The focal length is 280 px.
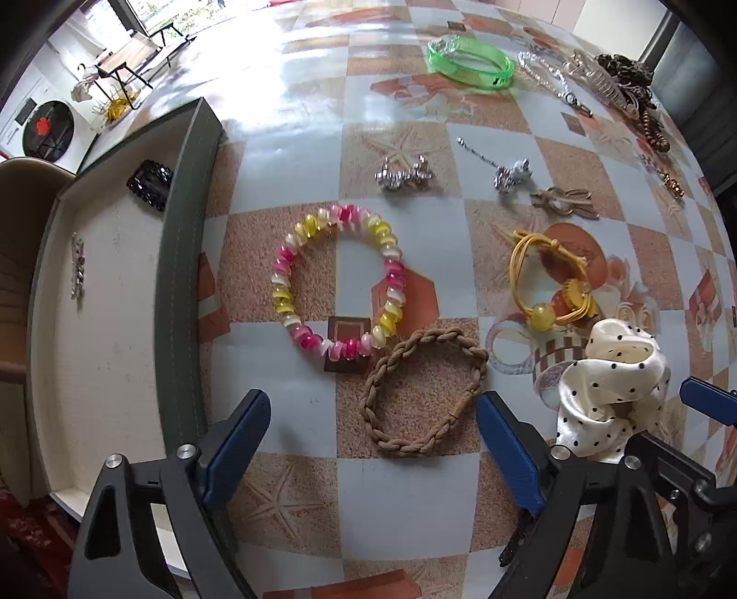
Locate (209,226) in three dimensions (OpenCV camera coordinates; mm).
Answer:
(-97, -53, 144)

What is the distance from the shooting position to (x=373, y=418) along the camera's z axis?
0.12m

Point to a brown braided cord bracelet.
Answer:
(426, 392)

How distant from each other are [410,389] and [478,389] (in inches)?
1.24

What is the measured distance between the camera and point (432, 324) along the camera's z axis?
0.419ft

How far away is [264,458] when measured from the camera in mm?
119

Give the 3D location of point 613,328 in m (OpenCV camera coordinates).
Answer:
(0.118, 0.006, 0.102)

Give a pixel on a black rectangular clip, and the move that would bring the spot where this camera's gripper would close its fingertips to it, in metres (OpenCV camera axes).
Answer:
[150, 184], offset (-0.158, -0.128, 0.010)

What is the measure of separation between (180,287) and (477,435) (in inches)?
6.33

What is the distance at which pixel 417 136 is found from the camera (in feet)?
0.49

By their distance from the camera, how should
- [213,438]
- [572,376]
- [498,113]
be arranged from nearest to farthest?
[213,438]
[572,376]
[498,113]

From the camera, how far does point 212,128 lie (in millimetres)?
144

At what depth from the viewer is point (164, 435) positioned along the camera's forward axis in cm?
8.8

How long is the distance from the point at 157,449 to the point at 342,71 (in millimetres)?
297

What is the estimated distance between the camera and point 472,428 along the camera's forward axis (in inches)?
4.63

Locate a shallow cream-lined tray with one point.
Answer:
(184, 286)

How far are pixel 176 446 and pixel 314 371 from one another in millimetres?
76

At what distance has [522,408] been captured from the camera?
118 mm

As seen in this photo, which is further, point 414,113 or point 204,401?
point 414,113

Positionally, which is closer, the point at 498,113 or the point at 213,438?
the point at 213,438
